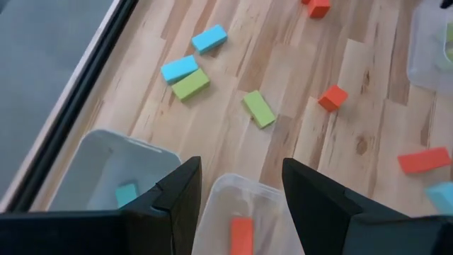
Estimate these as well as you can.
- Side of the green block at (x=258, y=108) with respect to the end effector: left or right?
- right
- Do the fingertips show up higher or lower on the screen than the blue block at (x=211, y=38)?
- lower
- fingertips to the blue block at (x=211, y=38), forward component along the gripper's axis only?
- 348 mm
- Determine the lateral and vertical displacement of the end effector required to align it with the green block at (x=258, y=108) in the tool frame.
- 40 mm to the right, 44 mm down
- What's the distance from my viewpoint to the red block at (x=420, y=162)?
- 362 mm
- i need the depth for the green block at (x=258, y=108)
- 388 mm
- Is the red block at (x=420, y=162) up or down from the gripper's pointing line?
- down
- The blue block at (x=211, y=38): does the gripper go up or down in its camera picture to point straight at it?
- up
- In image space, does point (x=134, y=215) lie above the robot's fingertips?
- no
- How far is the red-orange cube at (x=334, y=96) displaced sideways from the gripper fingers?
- 166 mm to the right
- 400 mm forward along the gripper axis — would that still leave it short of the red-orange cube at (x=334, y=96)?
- no
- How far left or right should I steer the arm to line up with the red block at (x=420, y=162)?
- 297 mm to the right
